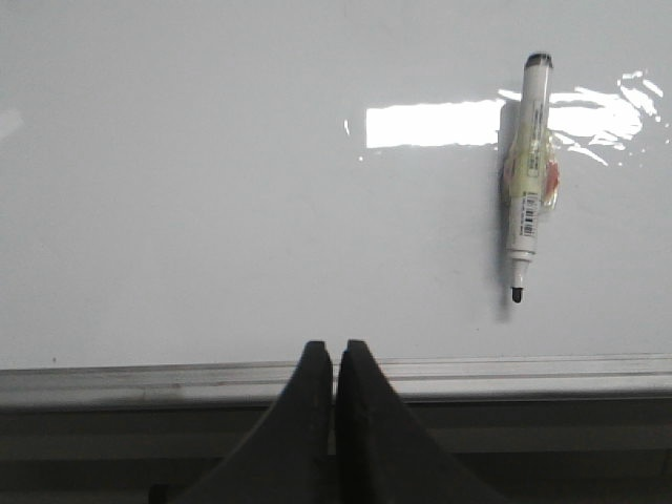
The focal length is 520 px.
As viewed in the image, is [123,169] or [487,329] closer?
[487,329]

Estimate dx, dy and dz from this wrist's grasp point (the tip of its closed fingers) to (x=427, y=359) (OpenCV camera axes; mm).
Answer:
(48, 35, 157)

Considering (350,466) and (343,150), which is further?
(343,150)

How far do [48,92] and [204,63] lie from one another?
95mm

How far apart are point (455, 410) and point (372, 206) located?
0.12 m

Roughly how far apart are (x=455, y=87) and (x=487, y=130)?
3.4 cm

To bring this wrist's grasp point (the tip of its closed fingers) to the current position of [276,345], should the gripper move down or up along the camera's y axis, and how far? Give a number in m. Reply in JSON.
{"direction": "down", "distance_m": 0.028}

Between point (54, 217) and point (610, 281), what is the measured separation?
313 millimetres

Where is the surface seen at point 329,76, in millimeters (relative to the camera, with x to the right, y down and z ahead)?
(-5, -96, 321)

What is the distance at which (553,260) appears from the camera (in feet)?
0.95

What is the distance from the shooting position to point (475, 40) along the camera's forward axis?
1.072ft

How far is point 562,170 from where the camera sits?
304mm

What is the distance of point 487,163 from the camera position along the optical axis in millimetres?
305

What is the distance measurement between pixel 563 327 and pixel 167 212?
22.8 centimetres

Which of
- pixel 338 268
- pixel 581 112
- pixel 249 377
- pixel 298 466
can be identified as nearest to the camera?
pixel 298 466

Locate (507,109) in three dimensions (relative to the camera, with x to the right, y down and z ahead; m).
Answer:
(0.103, -0.073, 0.314)

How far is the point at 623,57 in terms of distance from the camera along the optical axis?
1.060 ft

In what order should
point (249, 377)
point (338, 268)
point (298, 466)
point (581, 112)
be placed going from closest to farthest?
point (298, 466) < point (249, 377) < point (338, 268) < point (581, 112)

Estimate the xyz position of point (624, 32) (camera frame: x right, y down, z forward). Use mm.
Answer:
(180, -125, 327)

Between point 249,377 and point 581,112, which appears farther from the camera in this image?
point 581,112

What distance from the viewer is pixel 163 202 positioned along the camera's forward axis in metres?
0.30

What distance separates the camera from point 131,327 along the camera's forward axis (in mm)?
280

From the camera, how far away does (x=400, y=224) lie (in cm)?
29.5

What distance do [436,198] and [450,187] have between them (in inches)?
0.45

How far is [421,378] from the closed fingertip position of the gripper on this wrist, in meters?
0.16

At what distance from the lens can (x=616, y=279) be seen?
0.942 ft

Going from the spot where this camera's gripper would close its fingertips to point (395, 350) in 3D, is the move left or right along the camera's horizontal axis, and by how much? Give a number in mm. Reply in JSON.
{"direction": "right", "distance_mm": 32}
